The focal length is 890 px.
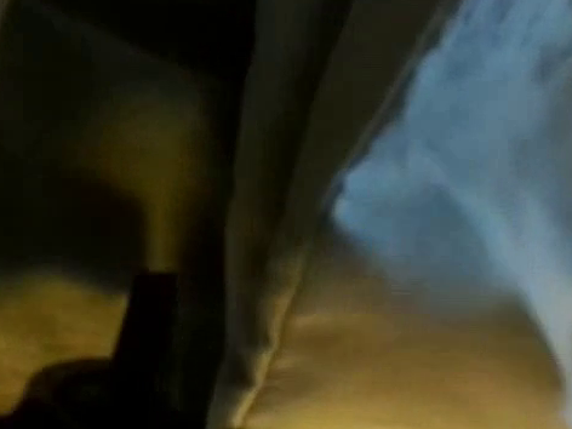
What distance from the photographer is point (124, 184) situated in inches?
5.85

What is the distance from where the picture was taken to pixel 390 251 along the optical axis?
0.137m

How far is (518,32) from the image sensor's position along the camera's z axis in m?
0.137

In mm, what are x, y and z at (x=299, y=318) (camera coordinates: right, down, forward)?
(2, 16, 139)

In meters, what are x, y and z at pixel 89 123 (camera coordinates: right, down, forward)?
(-0.031, -0.015, 0.140)

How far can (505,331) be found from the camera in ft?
0.488

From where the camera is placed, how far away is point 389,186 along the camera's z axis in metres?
0.133

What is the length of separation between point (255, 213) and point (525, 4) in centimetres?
5.2

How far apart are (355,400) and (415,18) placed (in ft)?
0.211

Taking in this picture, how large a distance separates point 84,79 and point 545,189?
3.17 inches

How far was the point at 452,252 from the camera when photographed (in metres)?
0.143

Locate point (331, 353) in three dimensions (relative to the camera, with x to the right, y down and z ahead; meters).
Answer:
(0.007, 0.022, 0.143)

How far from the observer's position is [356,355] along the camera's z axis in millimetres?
144

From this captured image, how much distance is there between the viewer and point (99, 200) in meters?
0.148

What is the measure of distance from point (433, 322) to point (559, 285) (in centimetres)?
3.1

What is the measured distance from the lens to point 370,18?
0.126 meters

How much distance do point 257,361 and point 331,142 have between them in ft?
0.129

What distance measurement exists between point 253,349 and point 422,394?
0.099ft
